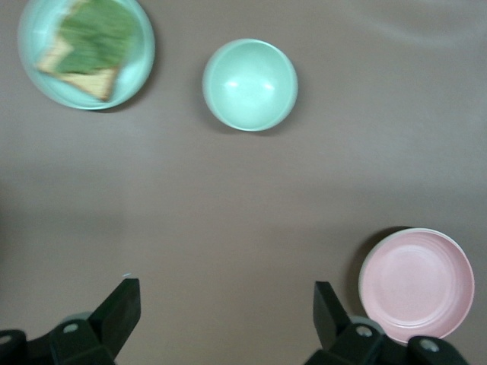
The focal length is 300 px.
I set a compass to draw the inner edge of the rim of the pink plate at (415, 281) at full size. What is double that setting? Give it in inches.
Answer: 7.2
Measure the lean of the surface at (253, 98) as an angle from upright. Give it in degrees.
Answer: 86
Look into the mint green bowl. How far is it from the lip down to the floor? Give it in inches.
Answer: 1.6
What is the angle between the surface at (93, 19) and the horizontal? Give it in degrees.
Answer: 7
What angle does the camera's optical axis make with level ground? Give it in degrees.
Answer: 85
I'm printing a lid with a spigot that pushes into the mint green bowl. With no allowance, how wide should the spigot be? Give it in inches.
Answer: 5.0
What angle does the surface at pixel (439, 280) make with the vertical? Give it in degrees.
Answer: 87
